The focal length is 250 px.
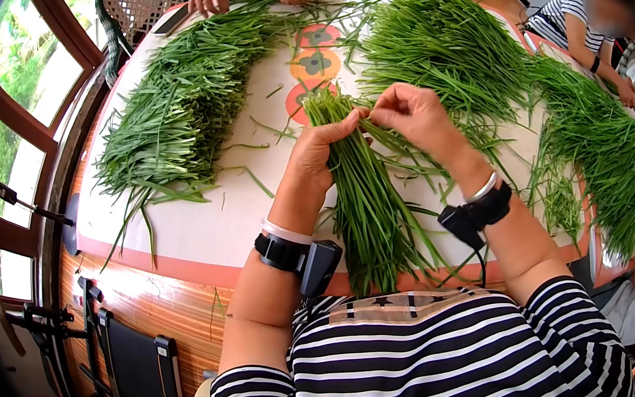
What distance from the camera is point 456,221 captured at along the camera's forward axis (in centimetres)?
28.0

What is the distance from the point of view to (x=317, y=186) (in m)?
0.308

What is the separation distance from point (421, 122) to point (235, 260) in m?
0.311

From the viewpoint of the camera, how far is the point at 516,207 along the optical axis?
236mm

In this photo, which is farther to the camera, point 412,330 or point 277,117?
point 277,117

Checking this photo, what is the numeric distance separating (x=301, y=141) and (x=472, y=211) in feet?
0.757

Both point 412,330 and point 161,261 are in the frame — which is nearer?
point 412,330

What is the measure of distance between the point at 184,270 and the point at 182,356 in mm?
963

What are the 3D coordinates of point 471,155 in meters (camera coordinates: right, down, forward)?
(0.174, -0.047, 0.245)

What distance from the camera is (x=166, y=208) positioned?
1.225 ft

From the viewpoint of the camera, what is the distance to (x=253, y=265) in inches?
11.49

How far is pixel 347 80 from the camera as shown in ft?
1.364

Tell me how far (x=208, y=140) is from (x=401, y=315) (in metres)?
0.374

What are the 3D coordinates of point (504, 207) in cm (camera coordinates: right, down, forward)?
(22.1, 1.5, 24.0)

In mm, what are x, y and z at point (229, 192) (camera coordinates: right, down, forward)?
(-139, -8, 377)

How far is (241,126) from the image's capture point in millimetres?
406

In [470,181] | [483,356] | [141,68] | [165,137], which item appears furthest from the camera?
[141,68]

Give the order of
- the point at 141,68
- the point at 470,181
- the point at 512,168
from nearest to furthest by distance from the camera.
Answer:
the point at 470,181 → the point at 512,168 → the point at 141,68

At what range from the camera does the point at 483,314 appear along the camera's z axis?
0.200m

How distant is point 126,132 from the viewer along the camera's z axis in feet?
1.193

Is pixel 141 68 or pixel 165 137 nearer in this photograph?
pixel 165 137

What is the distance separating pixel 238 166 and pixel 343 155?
17.5cm

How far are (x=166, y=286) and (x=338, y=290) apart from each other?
111.9 cm
